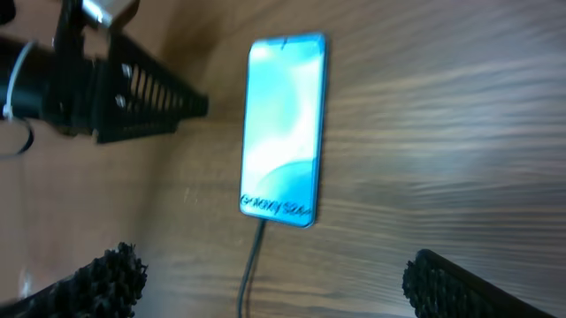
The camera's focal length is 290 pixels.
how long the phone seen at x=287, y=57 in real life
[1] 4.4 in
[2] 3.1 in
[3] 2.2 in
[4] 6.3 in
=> [4]
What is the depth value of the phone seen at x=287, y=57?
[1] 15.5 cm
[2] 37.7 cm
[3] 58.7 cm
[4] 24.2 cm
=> [4]
